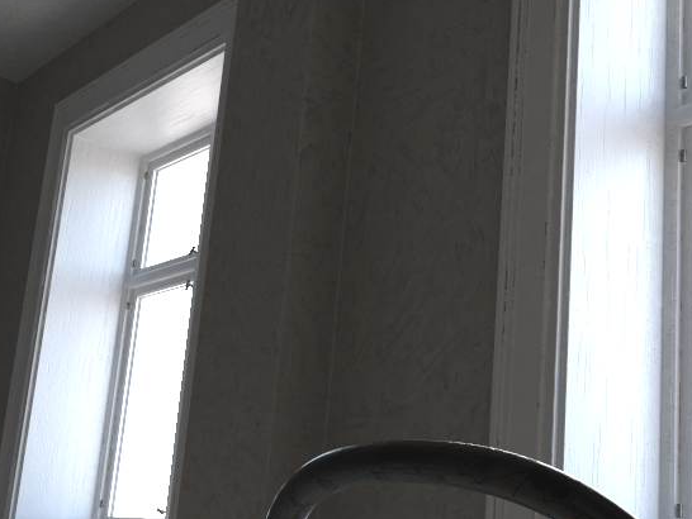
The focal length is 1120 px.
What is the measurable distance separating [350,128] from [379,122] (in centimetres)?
14

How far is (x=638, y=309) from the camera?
2853 millimetres

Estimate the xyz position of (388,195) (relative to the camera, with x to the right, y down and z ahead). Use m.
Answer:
(0.13, -0.19, 3.34)

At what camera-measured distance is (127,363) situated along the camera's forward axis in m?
5.27

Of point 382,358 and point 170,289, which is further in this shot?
point 170,289

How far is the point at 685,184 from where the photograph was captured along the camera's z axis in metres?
3.00

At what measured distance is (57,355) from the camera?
5138 millimetres

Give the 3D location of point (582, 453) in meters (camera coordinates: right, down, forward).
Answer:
(0.56, 0.46, 2.63)

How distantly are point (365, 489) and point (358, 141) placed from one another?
1097mm

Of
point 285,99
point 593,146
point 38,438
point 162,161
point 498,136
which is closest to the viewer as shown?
point 593,146

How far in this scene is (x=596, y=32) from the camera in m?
2.93

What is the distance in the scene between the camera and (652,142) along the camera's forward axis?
3007 millimetres

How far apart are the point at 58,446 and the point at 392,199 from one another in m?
2.48

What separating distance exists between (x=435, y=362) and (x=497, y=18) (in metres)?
0.98

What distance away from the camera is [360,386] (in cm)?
323

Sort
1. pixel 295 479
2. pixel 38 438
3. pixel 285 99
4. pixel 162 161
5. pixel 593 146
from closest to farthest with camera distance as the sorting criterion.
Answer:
pixel 295 479 → pixel 593 146 → pixel 285 99 → pixel 38 438 → pixel 162 161

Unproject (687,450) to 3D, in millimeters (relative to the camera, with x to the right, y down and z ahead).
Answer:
(852, 476, 2793)

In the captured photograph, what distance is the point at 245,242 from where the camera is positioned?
353 centimetres

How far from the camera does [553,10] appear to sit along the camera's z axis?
115 inches

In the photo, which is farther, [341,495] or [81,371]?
[81,371]

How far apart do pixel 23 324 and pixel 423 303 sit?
2757 mm

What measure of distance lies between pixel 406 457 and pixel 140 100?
4463mm
